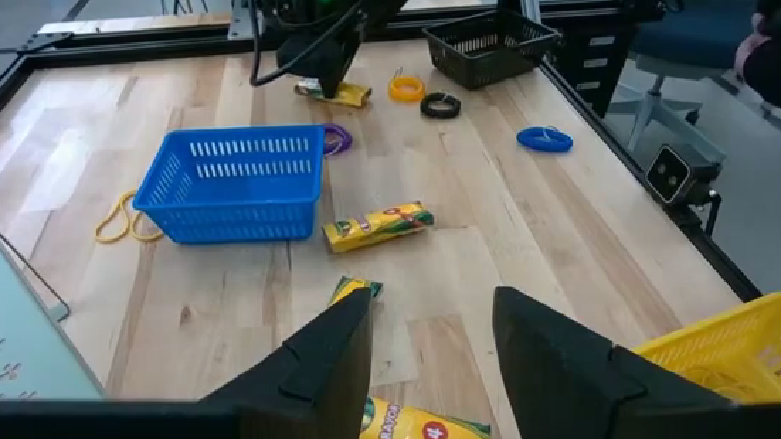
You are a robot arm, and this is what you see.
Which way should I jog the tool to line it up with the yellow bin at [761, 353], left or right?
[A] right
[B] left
A
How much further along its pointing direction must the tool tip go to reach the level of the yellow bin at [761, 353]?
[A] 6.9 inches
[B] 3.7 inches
A
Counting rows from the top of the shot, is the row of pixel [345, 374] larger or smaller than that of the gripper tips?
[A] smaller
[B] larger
B
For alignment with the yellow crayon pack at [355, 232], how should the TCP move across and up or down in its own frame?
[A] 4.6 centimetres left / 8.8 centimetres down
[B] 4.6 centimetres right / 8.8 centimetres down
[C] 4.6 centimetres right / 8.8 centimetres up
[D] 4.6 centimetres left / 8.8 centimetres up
A
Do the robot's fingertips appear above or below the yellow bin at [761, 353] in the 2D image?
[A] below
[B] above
B
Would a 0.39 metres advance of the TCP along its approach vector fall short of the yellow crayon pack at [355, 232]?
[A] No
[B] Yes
A
